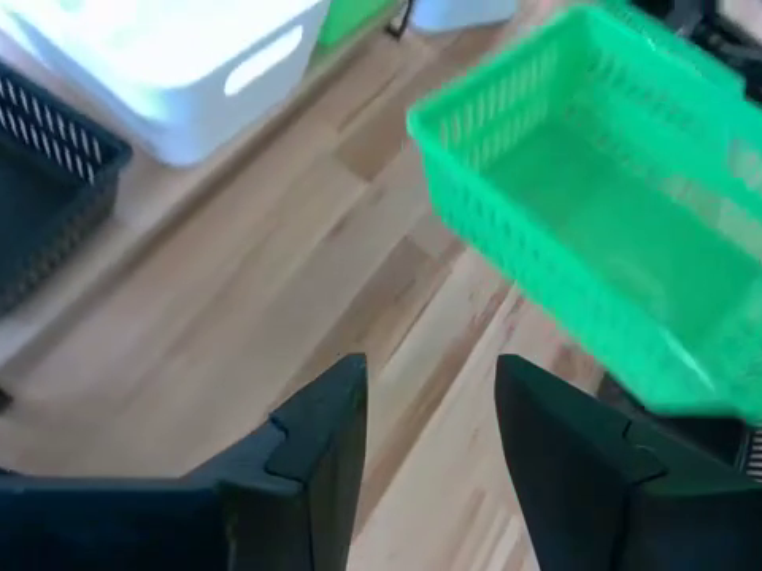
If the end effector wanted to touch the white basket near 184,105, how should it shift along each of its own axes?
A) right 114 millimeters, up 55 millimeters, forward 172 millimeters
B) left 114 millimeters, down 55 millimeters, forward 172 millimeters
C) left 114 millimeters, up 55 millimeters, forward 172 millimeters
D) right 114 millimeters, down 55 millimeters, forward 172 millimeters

C)

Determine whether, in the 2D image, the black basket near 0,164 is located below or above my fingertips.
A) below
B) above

B)

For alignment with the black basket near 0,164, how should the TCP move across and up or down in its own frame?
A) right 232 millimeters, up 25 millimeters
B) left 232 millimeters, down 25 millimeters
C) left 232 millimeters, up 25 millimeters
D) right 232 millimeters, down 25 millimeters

C)

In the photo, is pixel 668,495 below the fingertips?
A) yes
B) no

A)

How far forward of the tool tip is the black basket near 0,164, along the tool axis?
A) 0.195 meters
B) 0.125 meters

A)

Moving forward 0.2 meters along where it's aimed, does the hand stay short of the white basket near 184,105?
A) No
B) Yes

A)

